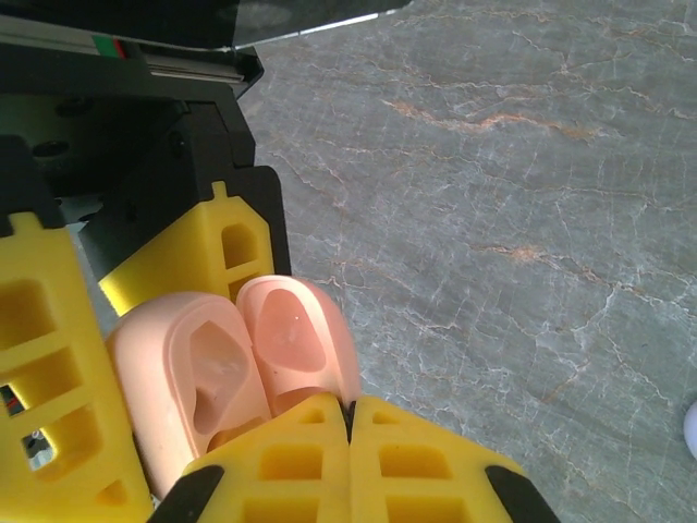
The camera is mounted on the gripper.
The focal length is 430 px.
Roughly how much farther back than the spot at (327, 238) is the spot at (297, 68)? Answer in inches.

about 2.4 inches

I wonder if the open lid at (292, 328) is further away from the camera than the spot at (490, 428).

no

How far apart, point to point, are the spot at (64, 463) and the spot at (297, 68)? Answer in inches.

about 16.9 inches

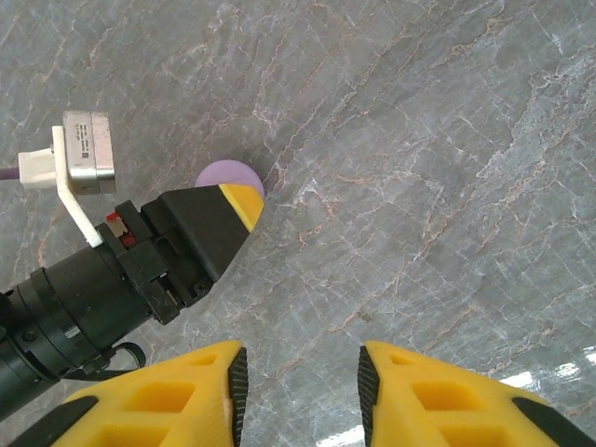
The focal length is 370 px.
Roughly how much farther back than the spot at (577, 137) is the case at (227, 175)? Answer in inches.

about 2.6 inches

I wonder if the spot at (346, 421) is further away from the camera than the spot at (570, 187).

yes

How far apart, point to point, are the case at (227, 175) and the spot at (456, 150)? Answer in inches.

about 6.4 inches

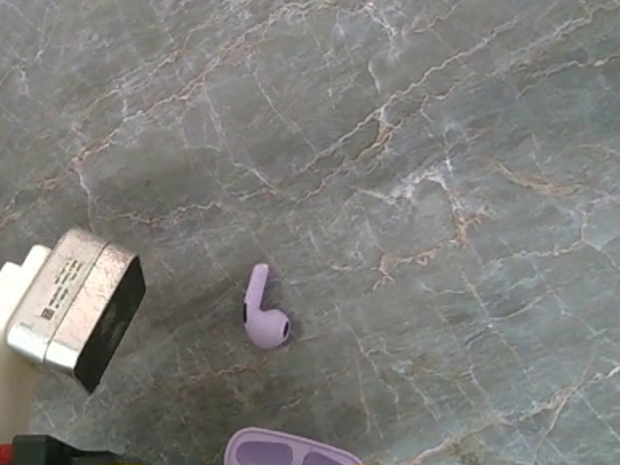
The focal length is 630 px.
Roughly how much farther back than the spot at (380, 449) is the spot at (239, 77)? Answer in inches.

about 1.4 inches

I wonder if the loose purple earbud at (265, 331) is further away from the camera than the case at (289, 464).

yes

How far apart, point to point, are the loose purple earbud at (265, 331) and the case at (289, 464)? Answer in inches.

about 2.2 inches

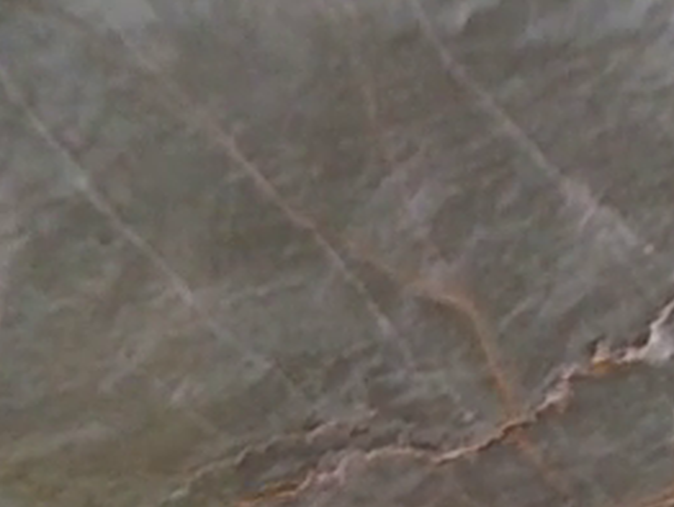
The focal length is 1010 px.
How far apart, point to point, are the spot at (86, 464) and the spot at (304, 436)? Answer in inches.

about 0.7 inches

